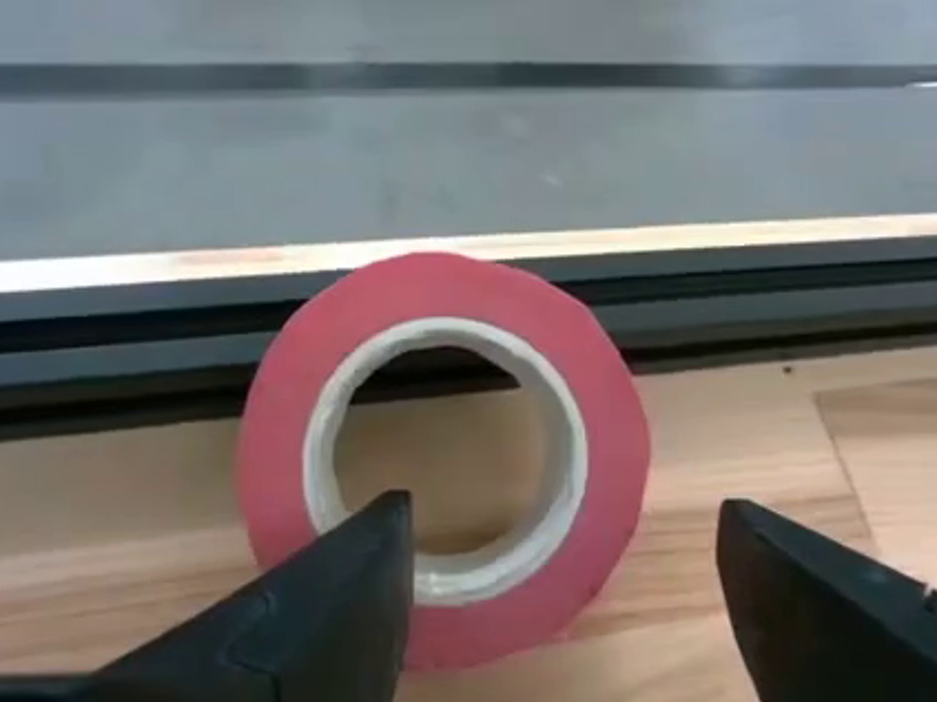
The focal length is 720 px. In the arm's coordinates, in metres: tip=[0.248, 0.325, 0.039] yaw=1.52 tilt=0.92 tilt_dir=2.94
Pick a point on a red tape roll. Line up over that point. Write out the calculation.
Red tape roll: at (448, 450)
Spot straight below the gripper: (497, 627)
Error right in the picture ≈ -0.013 m
Error up in the picture ≈ 0.041 m
Picture right, in the arm's axes = (cos(yaw), sin(yaw)) = (cos(1.52), sin(1.52)) = (0.051, 0.999)
Picture up, in the arm's axes = (-sin(yaw), cos(yaw)) = (-0.999, 0.051)
Move = error right × picture right + error up × picture up = -0.013 × (0.051, 0.999) + 0.041 × (-0.999, 0.051) = (-0.042, -0.011) m
New position = tip + move = (0.248, 0.325) + (-0.042, -0.011) = (0.206, 0.314) m
Distance to move = √((-0.042)² + (-0.011)²) = 0.043 m
Lined up to begin with (within 0.02 m)? 0.043 ≥ 0.02, so no
